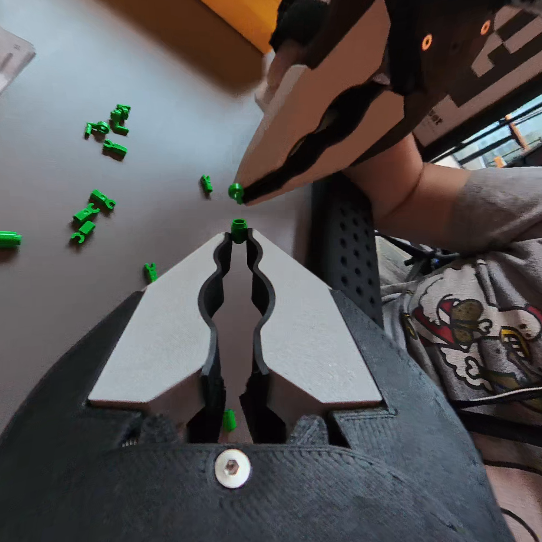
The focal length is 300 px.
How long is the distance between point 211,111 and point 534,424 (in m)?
0.369

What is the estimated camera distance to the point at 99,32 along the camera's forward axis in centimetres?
20.5

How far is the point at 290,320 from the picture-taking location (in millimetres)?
86

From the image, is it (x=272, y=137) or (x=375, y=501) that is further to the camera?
(x=272, y=137)

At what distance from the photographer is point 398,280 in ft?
6.098

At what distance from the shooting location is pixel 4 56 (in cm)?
15.3

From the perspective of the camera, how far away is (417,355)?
1.093 feet

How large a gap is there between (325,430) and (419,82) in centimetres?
17.7

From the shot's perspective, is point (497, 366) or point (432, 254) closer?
point (497, 366)

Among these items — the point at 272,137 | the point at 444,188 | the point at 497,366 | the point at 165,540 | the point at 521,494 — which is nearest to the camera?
the point at 165,540

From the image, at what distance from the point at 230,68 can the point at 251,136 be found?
0.280 feet

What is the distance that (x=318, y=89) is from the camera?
0.135 metres

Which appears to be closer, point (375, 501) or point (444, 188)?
point (375, 501)

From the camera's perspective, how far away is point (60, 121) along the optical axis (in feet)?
0.541

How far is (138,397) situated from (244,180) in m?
0.116

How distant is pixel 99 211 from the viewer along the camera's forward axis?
0.541 feet

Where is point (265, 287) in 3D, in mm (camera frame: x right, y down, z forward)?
(-3, 5, 99)

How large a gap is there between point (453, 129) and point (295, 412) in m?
0.577

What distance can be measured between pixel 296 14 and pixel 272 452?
180mm

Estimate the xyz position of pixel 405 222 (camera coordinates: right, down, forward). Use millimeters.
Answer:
(170, -64, 405)

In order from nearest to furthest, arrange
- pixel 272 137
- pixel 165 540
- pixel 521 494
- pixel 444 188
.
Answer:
1. pixel 165 540
2. pixel 272 137
3. pixel 521 494
4. pixel 444 188

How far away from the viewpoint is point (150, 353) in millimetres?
73

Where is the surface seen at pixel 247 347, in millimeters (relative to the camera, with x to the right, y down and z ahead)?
(-18, 53, 208)
